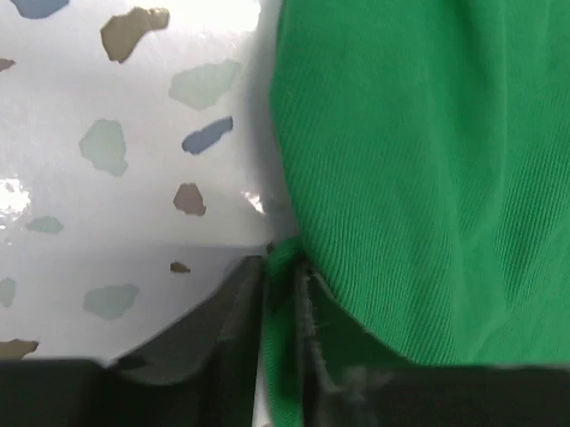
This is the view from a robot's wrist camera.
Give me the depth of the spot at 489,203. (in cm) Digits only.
16.1
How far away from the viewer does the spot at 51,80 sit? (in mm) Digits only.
117
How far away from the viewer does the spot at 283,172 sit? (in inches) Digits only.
5.8
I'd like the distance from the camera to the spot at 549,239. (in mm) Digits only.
177
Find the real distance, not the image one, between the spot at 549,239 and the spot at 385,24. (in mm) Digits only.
108
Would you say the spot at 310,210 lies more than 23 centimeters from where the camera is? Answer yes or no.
no
